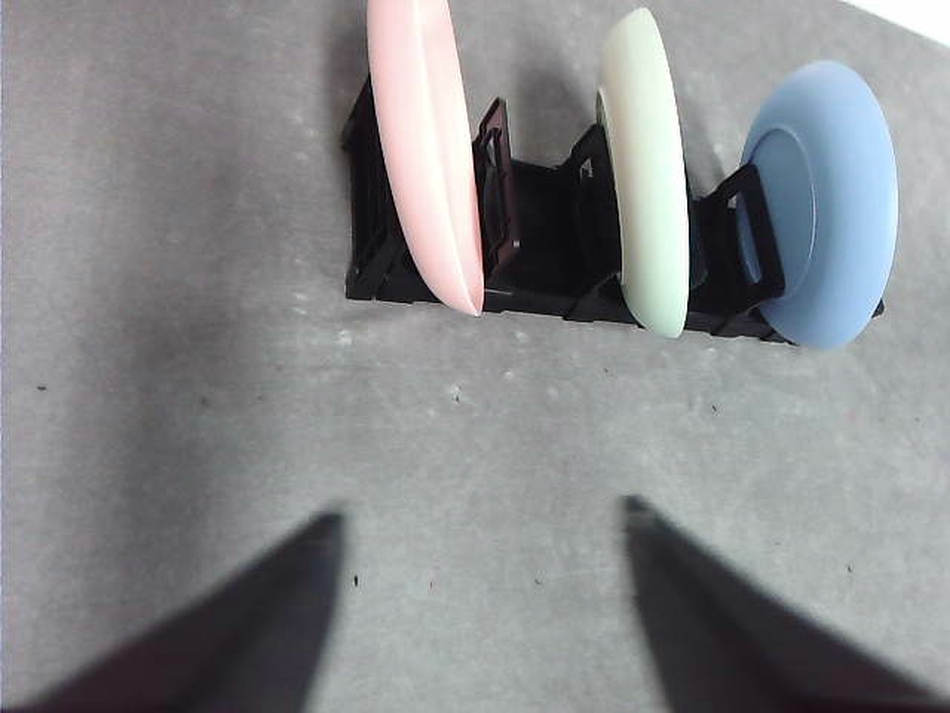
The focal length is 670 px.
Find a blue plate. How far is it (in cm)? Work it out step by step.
Location: (820, 147)
Edges: (809, 66), (840, 345)
Size in pixels = √((840 - 809)² + (345 - 66)²) = 281 px
Real size ≈ 18.0 cm
Depth = focal length × real size / size in pixels = 670 × 18.0 / 281 = 42.9 cm
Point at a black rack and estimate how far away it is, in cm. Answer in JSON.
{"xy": [549, 219], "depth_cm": 48.5}
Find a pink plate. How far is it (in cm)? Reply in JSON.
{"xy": [413, 58], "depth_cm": 27.3}
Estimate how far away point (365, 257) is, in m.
0.39
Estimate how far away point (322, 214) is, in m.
0.42
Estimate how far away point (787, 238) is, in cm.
46.4
